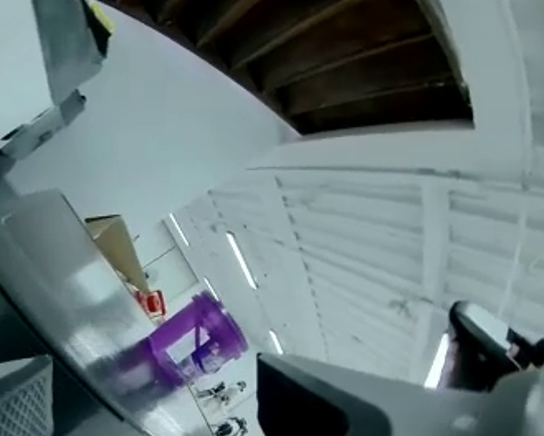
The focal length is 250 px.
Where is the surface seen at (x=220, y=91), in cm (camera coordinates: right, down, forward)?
(-30.5, -89.1, 166.1)

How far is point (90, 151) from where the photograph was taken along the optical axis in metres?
1.160

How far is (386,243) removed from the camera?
2346 millimetres

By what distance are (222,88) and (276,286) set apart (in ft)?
11.812

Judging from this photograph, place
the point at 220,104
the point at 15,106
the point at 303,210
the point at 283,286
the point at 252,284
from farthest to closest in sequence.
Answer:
the point at 252,284 → the point at 283,286 → the point at 303,210 → the point at 220,104 → the point at 15,106

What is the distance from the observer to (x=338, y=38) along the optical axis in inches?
47.41

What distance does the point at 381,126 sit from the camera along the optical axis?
5.446 ft

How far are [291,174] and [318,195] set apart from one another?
1.446 feet

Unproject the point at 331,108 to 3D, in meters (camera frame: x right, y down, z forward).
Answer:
(0.467, -0.794, 1.887)

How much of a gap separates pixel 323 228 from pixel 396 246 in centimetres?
81.1

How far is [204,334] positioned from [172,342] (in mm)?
64

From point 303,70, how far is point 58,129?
1393 mm

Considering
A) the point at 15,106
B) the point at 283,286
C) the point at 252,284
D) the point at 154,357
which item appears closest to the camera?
the point at 15,106

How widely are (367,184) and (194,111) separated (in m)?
1.456

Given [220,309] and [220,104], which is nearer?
[220,309]

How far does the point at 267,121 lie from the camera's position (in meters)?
1.978

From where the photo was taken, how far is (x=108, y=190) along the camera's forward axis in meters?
1.279

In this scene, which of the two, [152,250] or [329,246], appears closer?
[329,246]

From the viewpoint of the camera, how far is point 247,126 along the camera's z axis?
1.870 meters

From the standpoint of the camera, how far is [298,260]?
3.552 m

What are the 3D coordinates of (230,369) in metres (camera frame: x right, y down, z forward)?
(-0.883, 4.201, 6.299)

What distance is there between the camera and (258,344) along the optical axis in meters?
6.866
